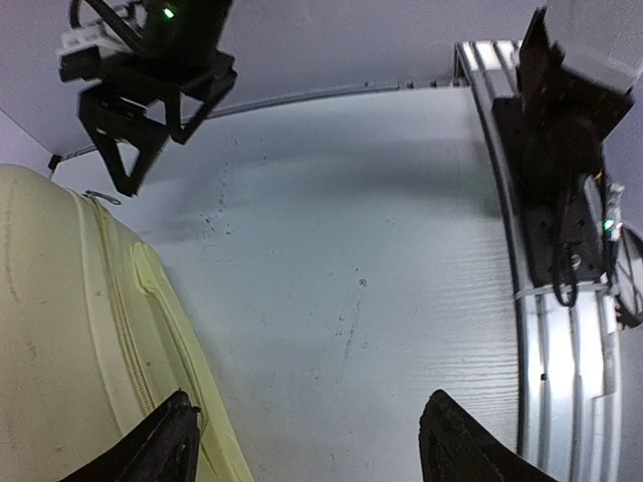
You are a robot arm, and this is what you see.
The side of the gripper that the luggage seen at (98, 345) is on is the left.
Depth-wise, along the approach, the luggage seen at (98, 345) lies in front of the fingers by 6.8 centimeters.
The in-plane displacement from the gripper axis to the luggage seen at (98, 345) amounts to 13.1 centimeters left and 4.9 centimeters down.
